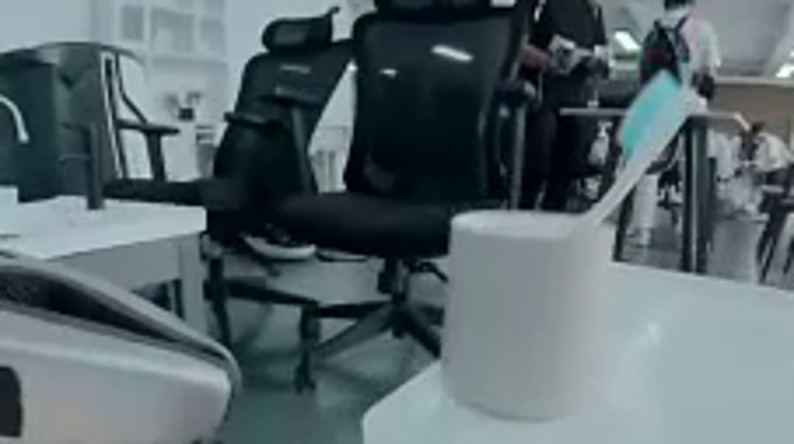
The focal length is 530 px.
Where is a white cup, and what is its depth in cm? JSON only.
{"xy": [526, 309], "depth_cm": 23.9}
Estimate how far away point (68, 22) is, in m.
2.998
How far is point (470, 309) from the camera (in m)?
0.266
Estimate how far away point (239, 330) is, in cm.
187.0
